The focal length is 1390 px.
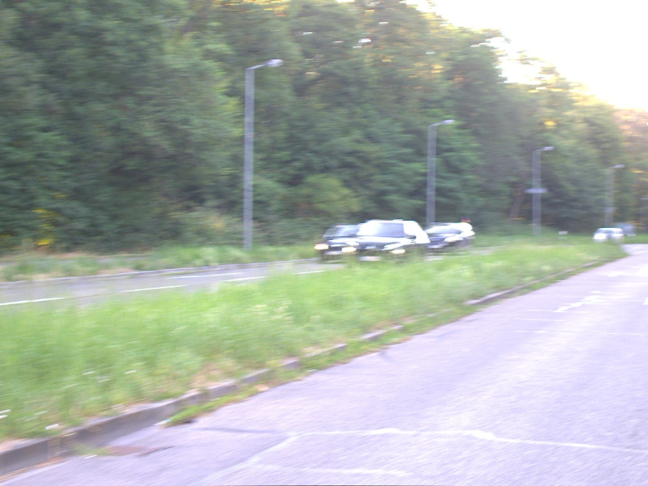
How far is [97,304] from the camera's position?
39.7 ft

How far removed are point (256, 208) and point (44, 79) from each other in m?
23.4

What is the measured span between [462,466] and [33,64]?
32.3 meters

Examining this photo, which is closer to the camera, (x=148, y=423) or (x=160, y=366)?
(x=148, y=423)

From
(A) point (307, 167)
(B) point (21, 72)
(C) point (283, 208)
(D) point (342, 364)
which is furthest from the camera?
(A) point (307, 167)

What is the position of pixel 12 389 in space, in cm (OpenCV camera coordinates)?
(-214, 100, 954)

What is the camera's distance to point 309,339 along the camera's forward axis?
15.5 meters

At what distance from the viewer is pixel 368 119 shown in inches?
3127

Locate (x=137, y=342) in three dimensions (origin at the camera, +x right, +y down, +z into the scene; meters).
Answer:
(-1.61, 0.85, 11.93)

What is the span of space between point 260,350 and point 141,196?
3702 cm

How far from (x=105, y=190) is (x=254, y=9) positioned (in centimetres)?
2443

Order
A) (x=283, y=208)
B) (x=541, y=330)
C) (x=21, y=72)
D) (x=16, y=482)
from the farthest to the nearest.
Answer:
1. (x=283, y=208)
2. (x=21, y=72)
3. (x=541, y=330)
4. (x=16, y=482)

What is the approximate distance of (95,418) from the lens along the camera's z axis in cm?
1003

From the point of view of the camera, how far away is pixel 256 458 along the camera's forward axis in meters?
9.44

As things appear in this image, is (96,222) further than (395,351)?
Yes

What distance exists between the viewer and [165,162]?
4855 cm

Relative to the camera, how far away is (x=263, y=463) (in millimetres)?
9005

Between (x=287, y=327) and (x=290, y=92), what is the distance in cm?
5427

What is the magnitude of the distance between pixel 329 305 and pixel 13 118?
25259 mm

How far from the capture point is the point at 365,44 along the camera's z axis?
78697mm

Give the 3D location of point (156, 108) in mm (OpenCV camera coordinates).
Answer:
(-5724, -4547, 47251)

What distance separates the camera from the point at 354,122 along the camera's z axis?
77.0 m

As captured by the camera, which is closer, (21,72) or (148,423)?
(148,423)
